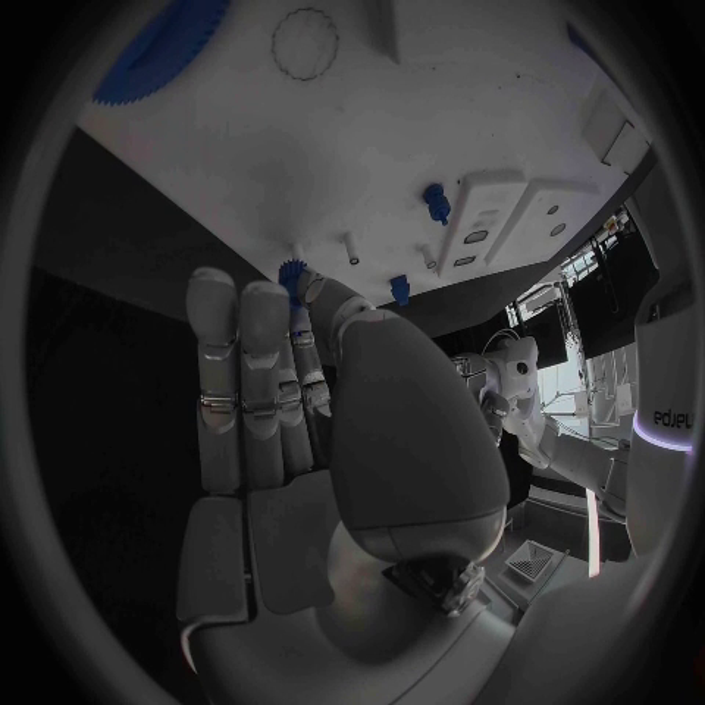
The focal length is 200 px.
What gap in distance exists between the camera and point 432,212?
106 mm

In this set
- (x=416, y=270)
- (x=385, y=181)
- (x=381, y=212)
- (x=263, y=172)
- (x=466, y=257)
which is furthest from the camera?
(x=416, y=270)

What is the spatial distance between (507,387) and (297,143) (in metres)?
0.341

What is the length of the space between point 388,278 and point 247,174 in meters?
0.163

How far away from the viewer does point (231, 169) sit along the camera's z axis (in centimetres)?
6.8

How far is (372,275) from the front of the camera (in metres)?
0.194

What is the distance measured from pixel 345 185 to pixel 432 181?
2.16 inches

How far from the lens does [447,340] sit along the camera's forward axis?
135.6 centimetres

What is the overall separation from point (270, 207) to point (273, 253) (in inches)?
1.48

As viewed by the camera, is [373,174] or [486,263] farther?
[486,263]

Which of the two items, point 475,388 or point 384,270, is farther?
point 475,388

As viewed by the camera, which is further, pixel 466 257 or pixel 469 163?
pixel 466 257

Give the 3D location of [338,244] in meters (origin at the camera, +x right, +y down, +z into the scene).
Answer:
(-0.007, -0.065, 0.141)

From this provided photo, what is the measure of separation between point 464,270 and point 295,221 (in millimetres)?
199

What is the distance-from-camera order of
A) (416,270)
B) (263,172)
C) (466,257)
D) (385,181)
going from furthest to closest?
1. (416,270)
2. (466,257)
3. (385,181)
4. (263,172)

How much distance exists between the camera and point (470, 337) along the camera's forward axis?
130.5 cm

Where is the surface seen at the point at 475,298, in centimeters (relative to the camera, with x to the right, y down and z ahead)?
(25.7, -8.4, 34.2)

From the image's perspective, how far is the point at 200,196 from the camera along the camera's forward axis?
7.3cm

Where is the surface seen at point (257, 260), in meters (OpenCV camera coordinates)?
(-0.068, -0.055, 0.133)

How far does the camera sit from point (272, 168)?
0.076m

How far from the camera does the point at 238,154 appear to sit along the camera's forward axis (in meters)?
0.064

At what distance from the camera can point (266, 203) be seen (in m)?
0.093

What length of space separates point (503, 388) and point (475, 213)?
0.233m
